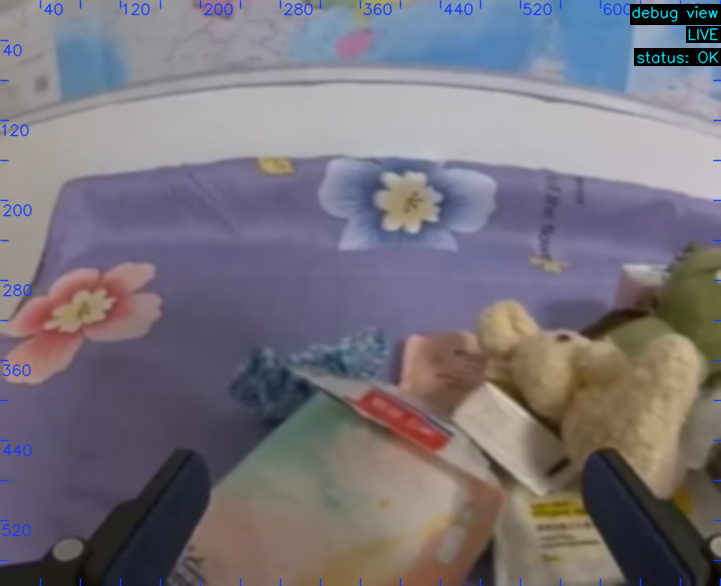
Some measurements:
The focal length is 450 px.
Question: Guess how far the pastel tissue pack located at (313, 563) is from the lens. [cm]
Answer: Approx. 11.9 centimetres

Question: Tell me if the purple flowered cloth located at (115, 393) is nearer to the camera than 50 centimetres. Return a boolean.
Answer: True

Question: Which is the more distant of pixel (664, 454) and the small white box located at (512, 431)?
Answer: The small white box located at (512, 431)

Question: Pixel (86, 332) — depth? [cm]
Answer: Approx. 30.5 centimetres

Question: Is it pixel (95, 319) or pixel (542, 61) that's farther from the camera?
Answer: Pixel (542, 61)

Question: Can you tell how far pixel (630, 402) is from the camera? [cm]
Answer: Approx. 13.2 centimetres

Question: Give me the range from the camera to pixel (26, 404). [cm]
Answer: Approx. 23.8 centimetres

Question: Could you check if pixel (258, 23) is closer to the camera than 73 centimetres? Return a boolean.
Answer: True

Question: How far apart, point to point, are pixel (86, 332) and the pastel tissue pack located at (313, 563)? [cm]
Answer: Approx. 27.8 centimetres

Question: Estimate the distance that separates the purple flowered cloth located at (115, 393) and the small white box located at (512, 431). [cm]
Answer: Approx. 23.4 centimetres

